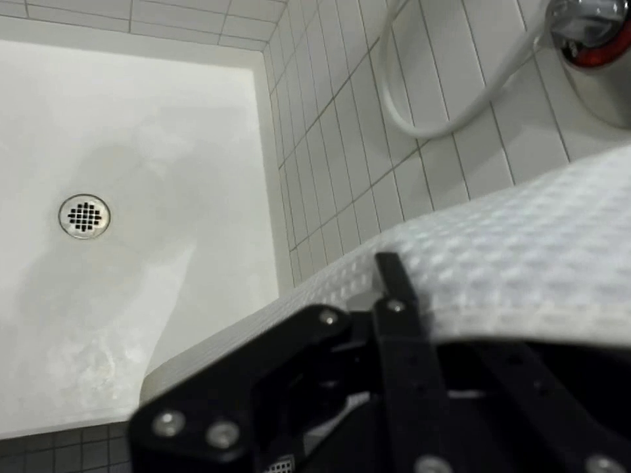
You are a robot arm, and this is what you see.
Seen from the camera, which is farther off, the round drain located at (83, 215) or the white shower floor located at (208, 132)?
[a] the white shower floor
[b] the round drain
[a] the white shower floor
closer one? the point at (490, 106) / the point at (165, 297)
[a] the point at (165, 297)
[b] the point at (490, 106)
[b] the point at (490, 106)
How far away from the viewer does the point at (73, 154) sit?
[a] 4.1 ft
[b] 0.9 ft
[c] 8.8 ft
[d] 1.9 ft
[a] 4.1 ft
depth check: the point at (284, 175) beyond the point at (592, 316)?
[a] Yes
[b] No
[a] Yes
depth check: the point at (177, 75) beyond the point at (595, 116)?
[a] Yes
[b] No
[a] Yes
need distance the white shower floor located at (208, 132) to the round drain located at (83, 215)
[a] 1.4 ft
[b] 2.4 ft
[a] 1.4 ft
